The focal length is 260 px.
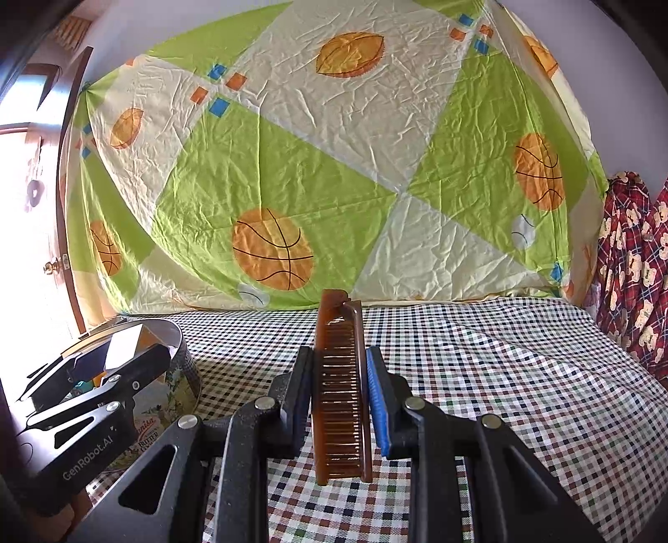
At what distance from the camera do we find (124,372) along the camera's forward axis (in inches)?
3.83

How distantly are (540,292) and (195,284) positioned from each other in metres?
0.75

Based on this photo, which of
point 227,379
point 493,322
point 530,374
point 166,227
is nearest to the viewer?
point 530,374

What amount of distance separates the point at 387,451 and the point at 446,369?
0.25 m

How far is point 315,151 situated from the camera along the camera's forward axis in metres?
0.40

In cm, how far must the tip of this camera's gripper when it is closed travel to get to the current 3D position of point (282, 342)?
28.0

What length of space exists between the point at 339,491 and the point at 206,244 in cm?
47.4

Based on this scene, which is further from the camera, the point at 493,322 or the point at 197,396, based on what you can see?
the point at 493,322

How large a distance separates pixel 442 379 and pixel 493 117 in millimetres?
468

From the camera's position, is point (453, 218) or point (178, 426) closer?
point (178, 426)

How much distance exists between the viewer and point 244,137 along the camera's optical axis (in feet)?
1.29

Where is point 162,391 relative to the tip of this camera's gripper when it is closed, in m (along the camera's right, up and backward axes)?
(-0.167, -0.062, -0.059)

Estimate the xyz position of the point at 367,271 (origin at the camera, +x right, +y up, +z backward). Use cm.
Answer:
(5.5, 2.9, -45.7)

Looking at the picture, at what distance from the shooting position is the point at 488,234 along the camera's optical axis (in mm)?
408

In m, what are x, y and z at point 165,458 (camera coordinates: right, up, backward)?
(-0.049, -0.049, -0.049)

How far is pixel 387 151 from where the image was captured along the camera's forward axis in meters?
0.39

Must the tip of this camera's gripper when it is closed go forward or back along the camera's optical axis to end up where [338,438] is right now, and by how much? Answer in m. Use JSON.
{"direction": "back", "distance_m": 0.039}

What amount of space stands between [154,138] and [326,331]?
1.993 ft

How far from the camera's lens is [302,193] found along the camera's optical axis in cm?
42.1

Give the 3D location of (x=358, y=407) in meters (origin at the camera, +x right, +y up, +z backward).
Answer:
(0.009, -0.049, -0.098)

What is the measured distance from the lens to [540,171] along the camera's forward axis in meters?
0.35

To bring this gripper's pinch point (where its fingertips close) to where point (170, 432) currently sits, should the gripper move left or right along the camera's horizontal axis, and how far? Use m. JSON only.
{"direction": "left", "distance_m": 0.052}

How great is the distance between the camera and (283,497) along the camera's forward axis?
0.14 meters

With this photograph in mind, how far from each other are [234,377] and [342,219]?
30.2cm

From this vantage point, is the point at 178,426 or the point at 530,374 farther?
the point at 530,374

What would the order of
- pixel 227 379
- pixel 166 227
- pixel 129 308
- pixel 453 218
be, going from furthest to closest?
pixel 129 308 → pixel 166 227 → pixel 453 218 → pixel 227 379

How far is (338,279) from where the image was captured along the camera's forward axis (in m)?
0.47
